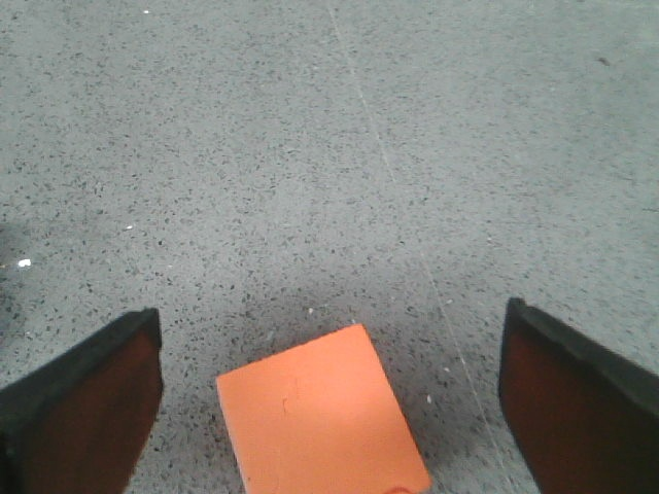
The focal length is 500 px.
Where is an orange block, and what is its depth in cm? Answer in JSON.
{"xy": [316, 424], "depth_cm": 17.8}
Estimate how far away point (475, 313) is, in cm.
27.5
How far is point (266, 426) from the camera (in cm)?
17.5
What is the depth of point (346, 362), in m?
0.19
